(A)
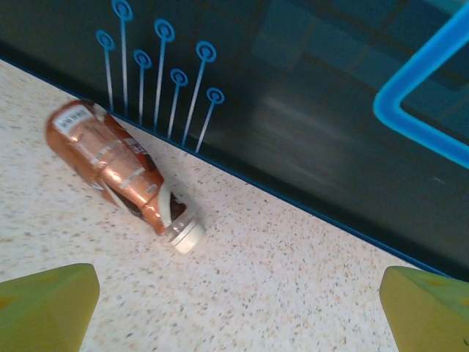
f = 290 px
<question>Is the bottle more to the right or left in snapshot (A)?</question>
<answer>left</answer>
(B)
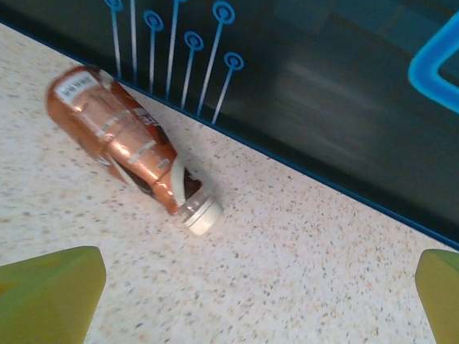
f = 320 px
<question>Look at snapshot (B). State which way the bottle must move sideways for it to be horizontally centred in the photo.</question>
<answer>right</answer>
